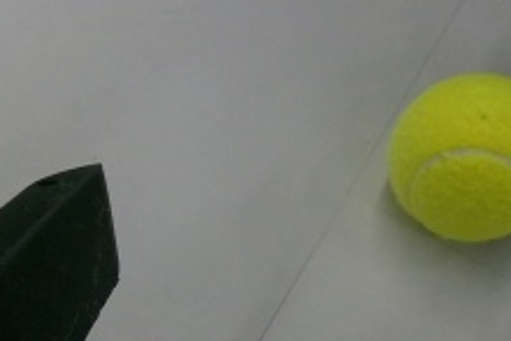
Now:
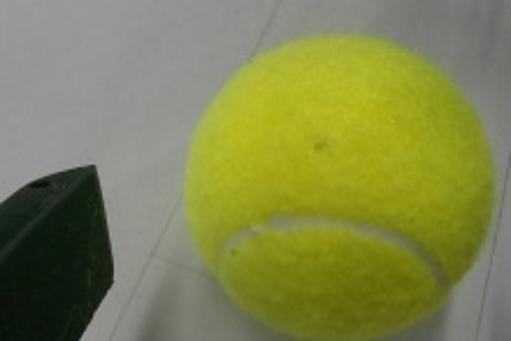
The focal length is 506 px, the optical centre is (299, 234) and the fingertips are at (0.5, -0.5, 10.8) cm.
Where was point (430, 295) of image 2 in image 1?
out of view
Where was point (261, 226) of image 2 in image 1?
[448, 152]
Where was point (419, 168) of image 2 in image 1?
out of view
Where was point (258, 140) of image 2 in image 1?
[451, 113]
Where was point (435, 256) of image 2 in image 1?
out of view
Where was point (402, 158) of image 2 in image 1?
out of view
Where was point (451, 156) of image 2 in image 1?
out of view
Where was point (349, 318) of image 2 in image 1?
[484, 209]
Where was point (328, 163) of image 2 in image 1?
[487, 125]
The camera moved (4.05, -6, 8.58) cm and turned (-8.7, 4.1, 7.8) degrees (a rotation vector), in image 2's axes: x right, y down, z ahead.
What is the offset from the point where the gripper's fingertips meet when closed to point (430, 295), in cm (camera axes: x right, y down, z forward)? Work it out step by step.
Match in image 1: out of view, so can't triangulate
Estimated depth ~ 9.7 cm
Right of the camera = (x - centre x) * depth / focal length = (430 - 299) * 9.7 / 506 = 2.5 cm
Down from the camera = (y - centre y) * depth / focal length = (295 - 234) * 9.7 / 506 = 1.2 cm
Offset = (right, down, depth) - fingertips = (2.5, 1.2, 9.7) - (0.5, -0.5, 10.8) = (2.0, 1.7, -1.1) cm
Would closing now pinch that exact spot? maybe
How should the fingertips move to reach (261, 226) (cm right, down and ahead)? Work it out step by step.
Match in image 1: (448, 152)
Lens distortion: small
Corrected for the turn = (448, 152) rotated by (8.7, -4.1, -7.8) degrees = (397, 55)
Shift in y = 55 - 226 = -171 px
Pixels from centre = 55 - 234 = -179 px
Depth = (focal length * move down - pixels from centre * move ahead) / shift = (506 * (-6) - (-179) * 8.58) / (-171) = (-3036 - (-1535.82)) / (-171) = -1500.18 / (-171) = 8.8 cm
Right of the camera = (x - centre x) * depth / focal length = (261 - 299) * 8.8 / 506 = -0.7 cm
Down from the camera = (y - centre y) * depth / focal length = (226 - 234) * 8.8 / 506 = -0.1 cm
Offset = (right, down, depth) - fingertips = (-0.7, -0.1, 8.8) - (0.5, -0.5, 10.8) = (-1.2, 0.4, -2.0) cm
Would closing now pinch that exact spot? yes
